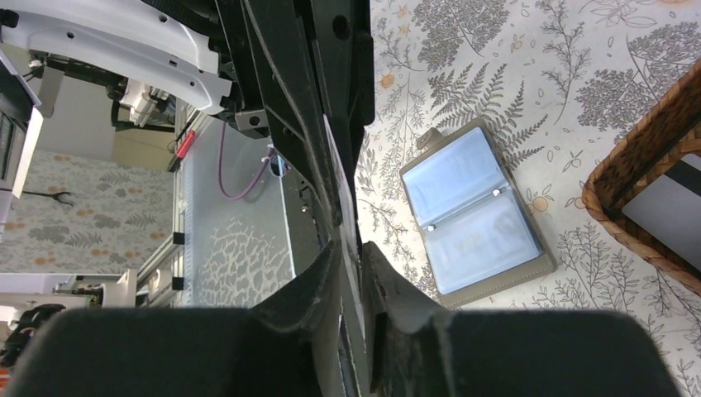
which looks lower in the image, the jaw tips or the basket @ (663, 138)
the jaw tips
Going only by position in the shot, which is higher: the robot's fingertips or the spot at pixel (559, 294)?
the robot's fingertips
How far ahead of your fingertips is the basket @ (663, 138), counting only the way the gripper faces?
roughly 3.6 inches
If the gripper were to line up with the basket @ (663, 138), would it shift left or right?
right
